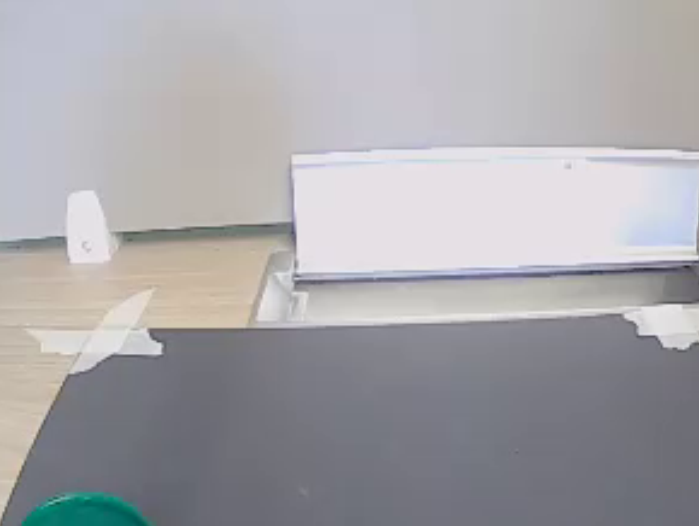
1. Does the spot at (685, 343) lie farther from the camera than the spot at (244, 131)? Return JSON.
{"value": false}
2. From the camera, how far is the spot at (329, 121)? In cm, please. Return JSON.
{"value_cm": 48.9}
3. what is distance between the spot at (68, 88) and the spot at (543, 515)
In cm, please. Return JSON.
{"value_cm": 46.5}
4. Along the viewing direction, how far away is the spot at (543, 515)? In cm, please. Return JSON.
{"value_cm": 26.2}
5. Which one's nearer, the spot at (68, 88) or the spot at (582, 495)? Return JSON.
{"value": "spot at (582, 495)"}
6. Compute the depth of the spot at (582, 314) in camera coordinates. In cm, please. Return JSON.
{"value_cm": 40.7}
